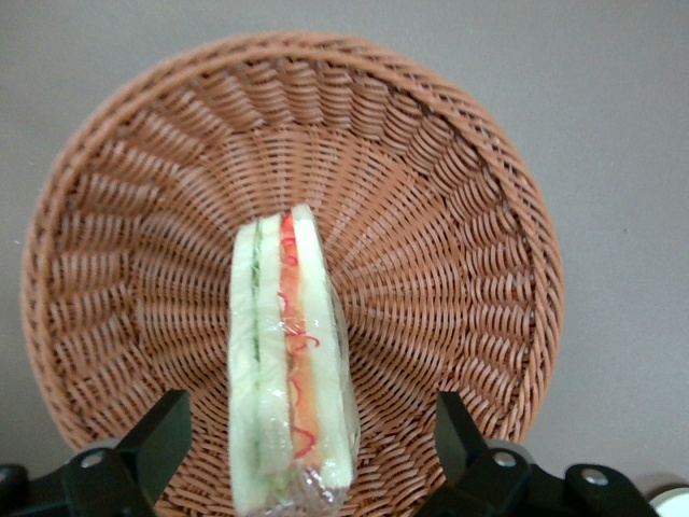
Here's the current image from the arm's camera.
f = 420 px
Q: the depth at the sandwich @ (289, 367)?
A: 18.0 centimetres
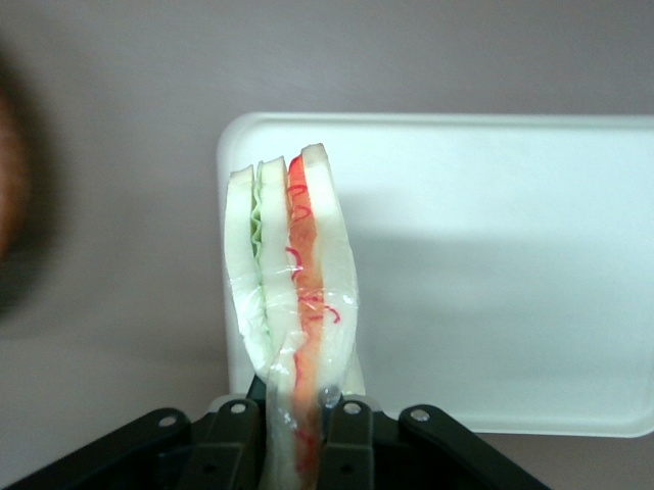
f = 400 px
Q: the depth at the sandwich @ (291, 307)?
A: 13.5 centimetres
